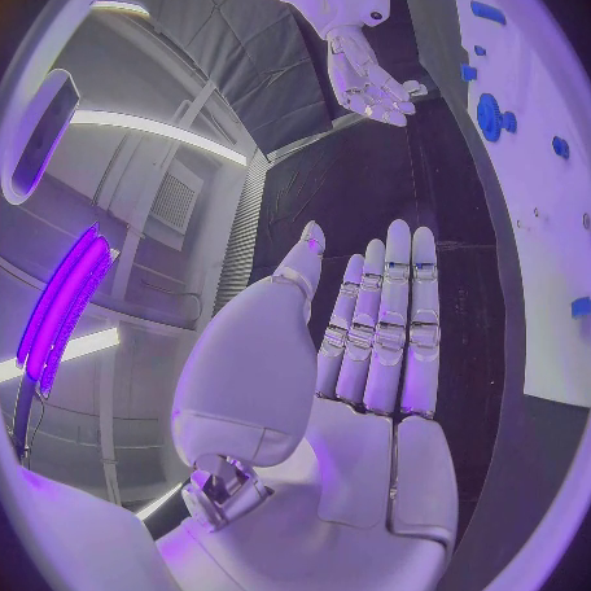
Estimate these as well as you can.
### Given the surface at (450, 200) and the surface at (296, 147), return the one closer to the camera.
the surface at (450, 200)

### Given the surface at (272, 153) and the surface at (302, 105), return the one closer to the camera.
the surface at (302, 105)

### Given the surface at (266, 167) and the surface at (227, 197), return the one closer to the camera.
the surface at (266, 167)

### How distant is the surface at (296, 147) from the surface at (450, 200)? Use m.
approximately 1.14 meters

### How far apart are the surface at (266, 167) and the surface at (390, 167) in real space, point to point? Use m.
approximately 1.12 meters

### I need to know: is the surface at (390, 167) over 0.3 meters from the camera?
yes

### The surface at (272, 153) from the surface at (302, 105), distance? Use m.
approximately 0.57 meters

